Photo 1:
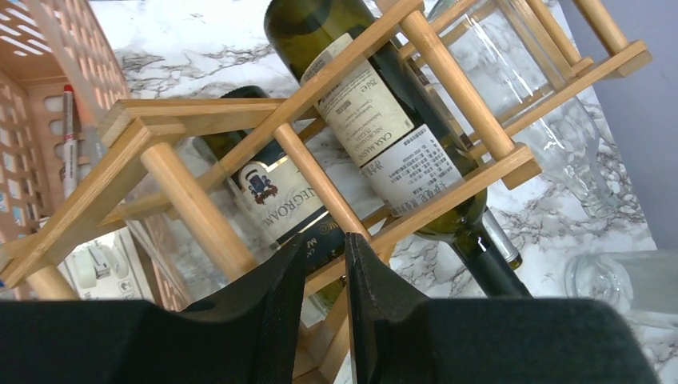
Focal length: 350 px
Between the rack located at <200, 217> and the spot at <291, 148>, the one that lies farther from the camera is the spot at <291, 148>.
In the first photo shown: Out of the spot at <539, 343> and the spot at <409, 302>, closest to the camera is the spot at <539, 343>.
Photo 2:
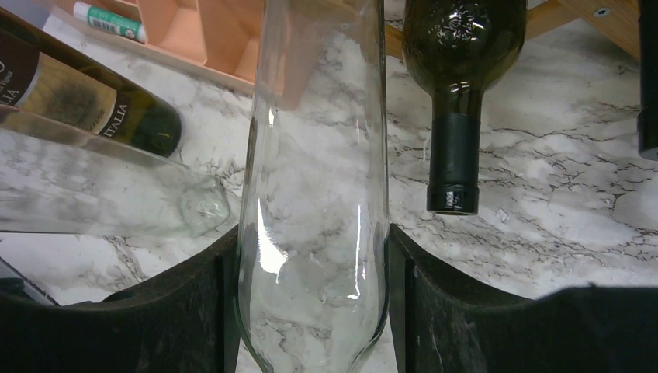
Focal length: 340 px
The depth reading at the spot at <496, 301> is 6 centimetres.
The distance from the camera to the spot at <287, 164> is 13 centimetres.
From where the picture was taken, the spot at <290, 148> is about 13 centimetres away.
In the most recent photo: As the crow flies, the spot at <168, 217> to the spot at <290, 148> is 22 centimetres.
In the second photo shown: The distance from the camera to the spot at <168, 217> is 30 centimetres.
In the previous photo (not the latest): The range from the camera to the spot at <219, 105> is 17 centimetres.
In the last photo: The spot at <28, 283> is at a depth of 38 centimetres.
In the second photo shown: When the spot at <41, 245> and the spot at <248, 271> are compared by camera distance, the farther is the spot at <41, 245>.
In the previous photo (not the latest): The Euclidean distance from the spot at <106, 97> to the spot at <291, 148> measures 13 centimetres.
